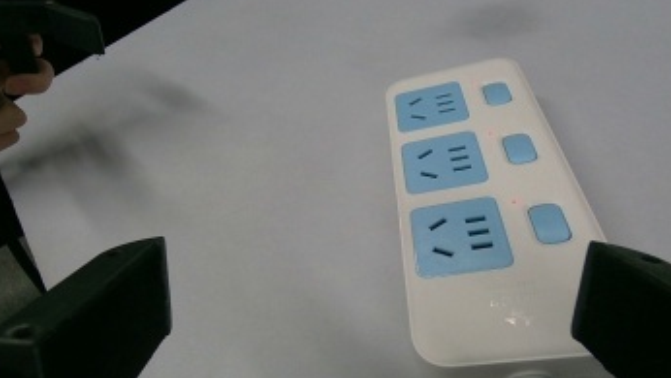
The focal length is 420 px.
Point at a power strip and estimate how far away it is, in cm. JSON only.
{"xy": [497, 220], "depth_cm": 16.1}
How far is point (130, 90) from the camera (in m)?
0.429
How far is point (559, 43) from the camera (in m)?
0.263
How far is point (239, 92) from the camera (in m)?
0.351
